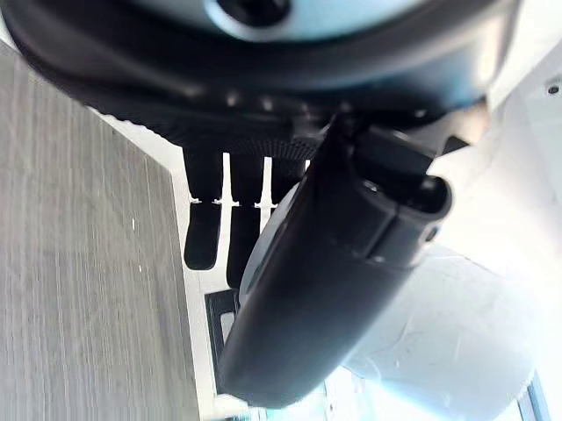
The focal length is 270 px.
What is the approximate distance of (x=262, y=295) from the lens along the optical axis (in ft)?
0.223

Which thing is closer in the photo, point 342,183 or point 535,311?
point 342,183

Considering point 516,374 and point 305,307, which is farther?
point 516,374

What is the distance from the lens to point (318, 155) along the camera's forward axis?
0.195 ft

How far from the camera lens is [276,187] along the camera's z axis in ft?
0.429

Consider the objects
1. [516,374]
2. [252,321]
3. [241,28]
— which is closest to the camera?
[241,28]

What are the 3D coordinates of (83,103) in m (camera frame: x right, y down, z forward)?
(-0.047, -0.026, 0.060)

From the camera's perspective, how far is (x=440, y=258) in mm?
101

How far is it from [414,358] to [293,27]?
0.352 feet

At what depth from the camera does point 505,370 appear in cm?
9.4

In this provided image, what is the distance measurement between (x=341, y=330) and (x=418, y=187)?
0.039m

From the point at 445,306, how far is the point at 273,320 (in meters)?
0.068

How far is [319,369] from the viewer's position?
0.235 ft

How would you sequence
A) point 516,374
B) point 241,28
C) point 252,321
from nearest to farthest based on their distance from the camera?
point 241,28 → point 252,321 → point 516,374

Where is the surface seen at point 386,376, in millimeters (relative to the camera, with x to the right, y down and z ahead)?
(35, 58, 97)

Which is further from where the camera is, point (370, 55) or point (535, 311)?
point (535, 311)

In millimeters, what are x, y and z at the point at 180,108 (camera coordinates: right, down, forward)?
(-23, -23, 56)

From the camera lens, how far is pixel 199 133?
70 mm

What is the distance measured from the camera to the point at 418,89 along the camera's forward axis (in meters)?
0.050

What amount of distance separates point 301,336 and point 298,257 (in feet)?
0.072

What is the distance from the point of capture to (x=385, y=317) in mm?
96

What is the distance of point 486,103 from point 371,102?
0.027 meters

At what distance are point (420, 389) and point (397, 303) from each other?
33 millimetres
